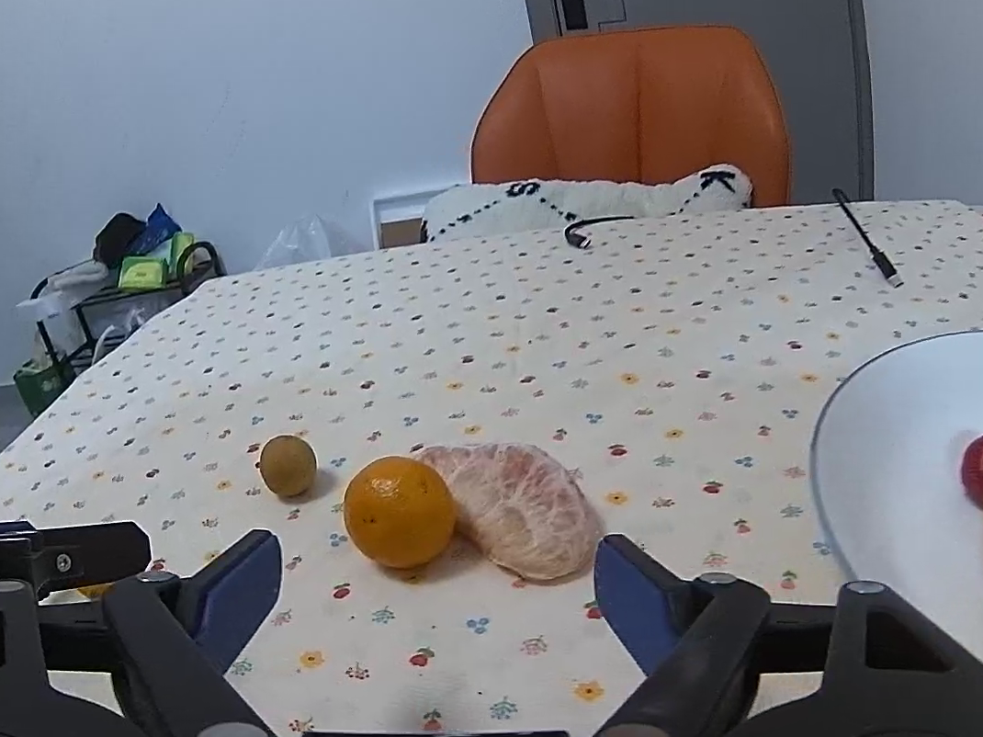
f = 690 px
Which direction, left or right, must x grow across the image so that the brown-green fruit at (286, 459) gets a smaller x than the peeled segment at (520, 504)?
Right.
In the camera image, which one lacks the other on its left side: the peeled segment or the brown-green fruit at (286, 459)?
The brown-green fruit.
From a fixed spot the same distance from both, which of the peeled segment or the brown-green fruit at (286, 459) would need less zoom to fill the frame?
The peeled segment.
If a robot planned a grasp for the brown-green fruit at (286, 459) assuming it was the size of the peeled segment, would it overestimate or underestimate the object's width?
Overestimate.
